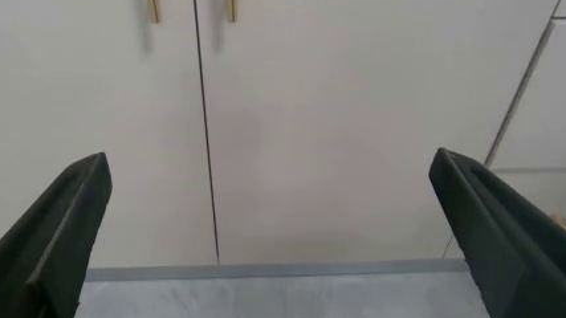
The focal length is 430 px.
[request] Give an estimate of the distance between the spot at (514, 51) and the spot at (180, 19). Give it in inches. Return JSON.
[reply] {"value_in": 15.6}
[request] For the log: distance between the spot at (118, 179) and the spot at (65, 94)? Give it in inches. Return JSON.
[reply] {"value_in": 5.8}
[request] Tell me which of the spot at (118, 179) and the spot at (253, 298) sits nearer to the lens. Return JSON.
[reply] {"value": "spot at (118, 179)"}
